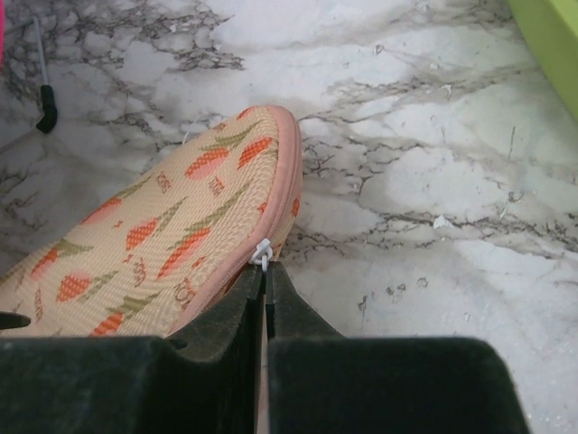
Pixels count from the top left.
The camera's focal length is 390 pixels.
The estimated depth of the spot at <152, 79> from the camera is 332 mm.
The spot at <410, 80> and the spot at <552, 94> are 84 mm apart.
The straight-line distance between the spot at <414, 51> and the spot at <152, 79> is 212 mm.
